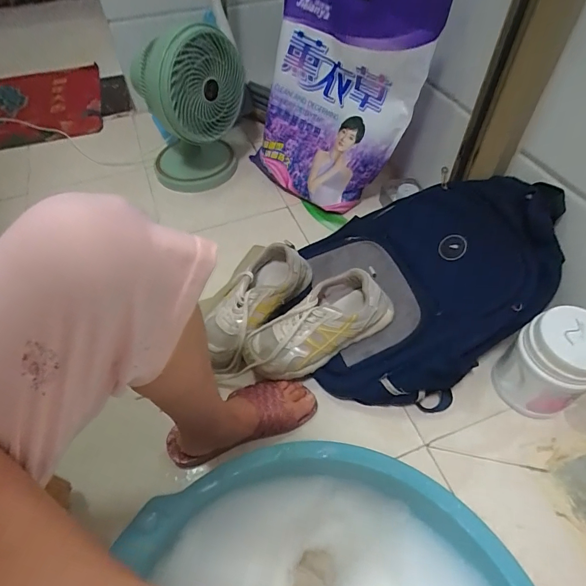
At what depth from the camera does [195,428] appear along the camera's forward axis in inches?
20.84

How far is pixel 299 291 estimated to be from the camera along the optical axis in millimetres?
734

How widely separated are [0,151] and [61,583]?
1200 mm

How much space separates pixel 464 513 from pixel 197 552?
0.255m

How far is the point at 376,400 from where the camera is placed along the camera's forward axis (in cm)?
60.5

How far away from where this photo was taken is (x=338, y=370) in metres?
0.628

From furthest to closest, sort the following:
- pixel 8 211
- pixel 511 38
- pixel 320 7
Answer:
pixel 8 211 > pixel 320 7 > pixel 511 38

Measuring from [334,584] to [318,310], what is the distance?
13.20 inches

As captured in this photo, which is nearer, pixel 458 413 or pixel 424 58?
pixel 458 413

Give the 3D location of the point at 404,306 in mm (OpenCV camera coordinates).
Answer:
(183, 22, 642)

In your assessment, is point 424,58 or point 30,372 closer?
point 30,372

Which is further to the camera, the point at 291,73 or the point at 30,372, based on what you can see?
the point at 291,73

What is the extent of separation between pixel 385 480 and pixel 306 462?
81 mm

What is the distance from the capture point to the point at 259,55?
101.9 cm

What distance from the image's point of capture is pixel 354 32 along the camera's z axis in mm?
741

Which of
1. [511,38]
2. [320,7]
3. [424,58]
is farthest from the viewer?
[320,7]

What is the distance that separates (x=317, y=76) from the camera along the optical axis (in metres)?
0.817

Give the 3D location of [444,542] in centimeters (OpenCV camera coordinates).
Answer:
(14.8, 24.3, 38.0)

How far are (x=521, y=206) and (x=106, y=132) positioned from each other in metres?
1.096

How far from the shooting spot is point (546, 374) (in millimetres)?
531

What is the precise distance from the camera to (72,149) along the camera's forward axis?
3.519ft

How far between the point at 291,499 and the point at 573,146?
26.63 inches

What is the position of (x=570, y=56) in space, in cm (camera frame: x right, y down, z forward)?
(36.1, -30.8, 50.8)
